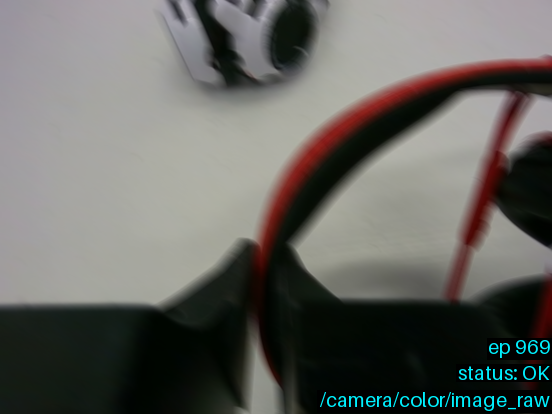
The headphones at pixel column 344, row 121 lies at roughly 11 cm from the camera.
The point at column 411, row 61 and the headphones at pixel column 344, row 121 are 29 cm apart.
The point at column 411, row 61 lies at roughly 35 cm from the camera.
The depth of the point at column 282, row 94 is 36 cm.
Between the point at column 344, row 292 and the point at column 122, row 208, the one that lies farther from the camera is the point at column 122, row 208.
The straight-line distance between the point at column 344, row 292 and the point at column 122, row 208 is 23 cm.
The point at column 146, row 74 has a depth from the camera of 40 cm.
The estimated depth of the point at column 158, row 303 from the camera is 30 cm.
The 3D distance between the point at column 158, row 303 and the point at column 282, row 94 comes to 24 cm.
